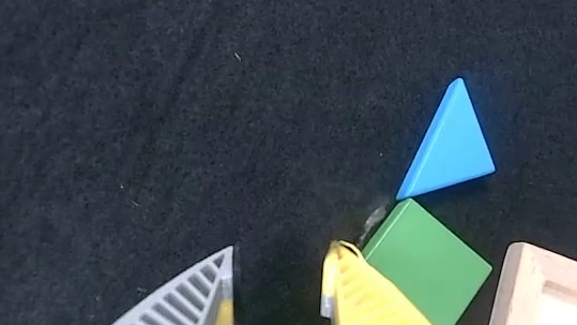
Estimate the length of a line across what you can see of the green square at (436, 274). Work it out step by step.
True span ≈ 3.5 cm
Opposite edges: (381, 226), (469, 302)
Span in pixels = √((469 - 381)² + (302 - 226)²) = 116 px
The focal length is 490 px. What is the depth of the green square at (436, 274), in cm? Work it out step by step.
Distance from the camera = focal length × true span / span in pixels = 490 × 3.5 / 116 = 14.8 cm
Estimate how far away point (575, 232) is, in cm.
16.4
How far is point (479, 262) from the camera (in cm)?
15.0
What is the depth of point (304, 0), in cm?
16.6
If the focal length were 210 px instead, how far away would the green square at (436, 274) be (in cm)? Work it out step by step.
Distance from the camera = focal length × true span / span in pixels = 210 × 3.5 / 116 = 6.3 cm
